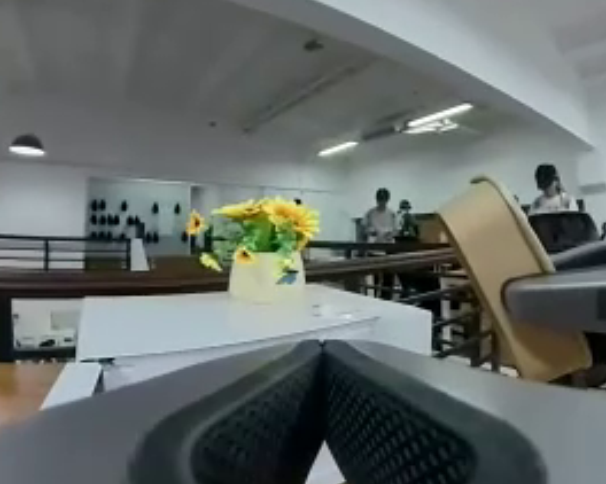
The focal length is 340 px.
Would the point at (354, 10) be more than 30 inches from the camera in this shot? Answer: Yes
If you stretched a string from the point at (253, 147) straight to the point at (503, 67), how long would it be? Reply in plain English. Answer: The estimated distance from the point at (503, 67) to the point at (253, 147) is 420.4 centimetres.
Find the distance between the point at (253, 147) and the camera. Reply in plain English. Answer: The estimated depth of the point at (253, 147) from the camera is 556.6 centimetres.
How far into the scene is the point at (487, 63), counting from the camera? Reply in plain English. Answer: In this image, the depth of the point at (487, 63) is roughly 193.2 centimetres.
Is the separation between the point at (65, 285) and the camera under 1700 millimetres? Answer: Yes
